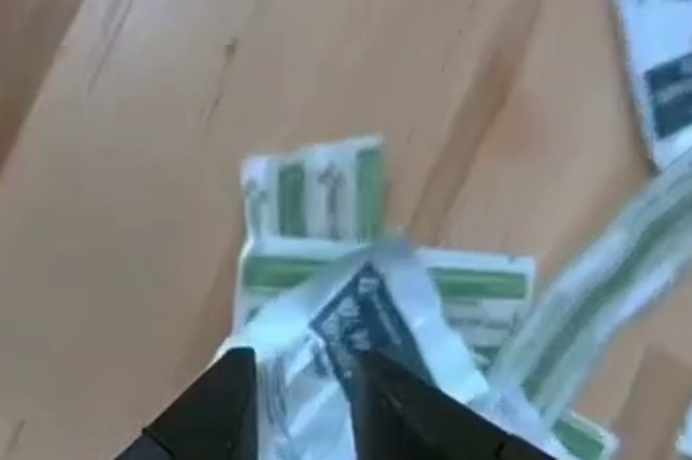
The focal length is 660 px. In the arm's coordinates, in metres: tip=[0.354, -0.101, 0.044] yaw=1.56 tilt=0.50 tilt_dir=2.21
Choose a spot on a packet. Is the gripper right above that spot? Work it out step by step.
Packet: pixel (332, 357)
Spot straight below the gripper: (228, 349)
Error right in the picture ≈ 0.021 m
Error up in the picture ≈ -0.002 m
Picture right, in the arm's axes = (cos(yaw), sin(yaw)) = (cos(1.56), sin(1.56)) = (0.011, 1.000)
Picture up, in the arm's axes = (-sin(yaw), cos(yaw)) = (-1.000, 0.011)
Move = error right * picture right + error up * picture up = 0.021 * (0.011, 1.000) + (-0.002) * (-1.000, 0.011) = (0.002, 0.021) m
Goal = tip + move = (0.354, -0.101) + (0.002, 0.021) = (0.356, -0.080) m
Length of the move = sqrt(0.002^2 + 0.021^2) = 0.021 m
Lined up (within 0.02 m)? 0.021 >= 0.02, so no
